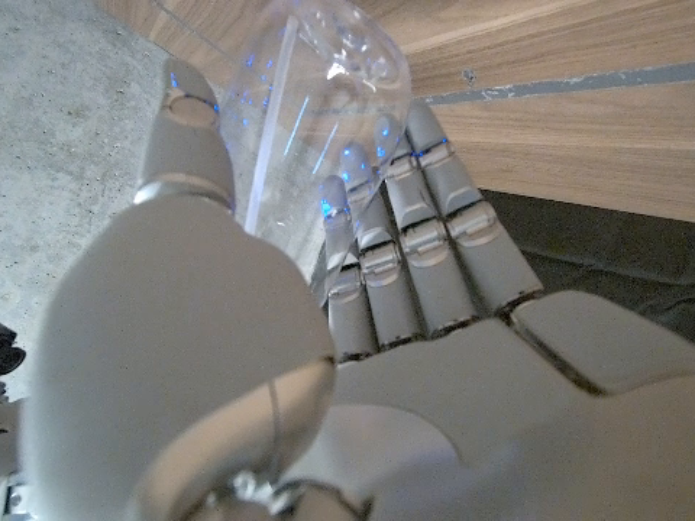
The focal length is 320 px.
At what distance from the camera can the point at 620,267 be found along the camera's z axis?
429mm

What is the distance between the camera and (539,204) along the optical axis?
532 millimetres

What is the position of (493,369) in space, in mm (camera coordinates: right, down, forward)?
(29, 20, 64)

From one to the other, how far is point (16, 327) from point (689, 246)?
3.740 feet

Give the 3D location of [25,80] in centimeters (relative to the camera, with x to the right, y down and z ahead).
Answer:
(-58.6, -30.1, 61.0)

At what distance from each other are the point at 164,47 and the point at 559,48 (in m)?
0.733

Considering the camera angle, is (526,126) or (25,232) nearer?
(526,126)

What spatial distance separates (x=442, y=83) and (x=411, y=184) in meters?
0.297

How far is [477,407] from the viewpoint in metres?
0.059

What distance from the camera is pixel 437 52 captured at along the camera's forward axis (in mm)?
315

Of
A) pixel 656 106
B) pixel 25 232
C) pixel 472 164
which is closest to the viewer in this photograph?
pixel 656 106

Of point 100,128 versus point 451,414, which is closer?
point 451,414

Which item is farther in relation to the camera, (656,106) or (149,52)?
(149,52)

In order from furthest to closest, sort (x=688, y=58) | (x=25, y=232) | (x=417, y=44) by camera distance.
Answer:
(x=25, y=232)
(x=417, y=44)
(x=688, y=58)

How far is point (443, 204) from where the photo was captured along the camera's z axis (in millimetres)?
112

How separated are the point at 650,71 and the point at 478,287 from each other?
0.849 feet

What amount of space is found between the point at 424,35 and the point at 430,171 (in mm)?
248

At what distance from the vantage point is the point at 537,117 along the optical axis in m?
0.337

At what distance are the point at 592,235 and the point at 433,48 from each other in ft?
1.148

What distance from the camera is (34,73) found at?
2.016 ft

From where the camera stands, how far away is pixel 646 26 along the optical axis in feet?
0.666

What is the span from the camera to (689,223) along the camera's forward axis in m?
0.387

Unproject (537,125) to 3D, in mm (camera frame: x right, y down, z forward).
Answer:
(207, -135, 349)
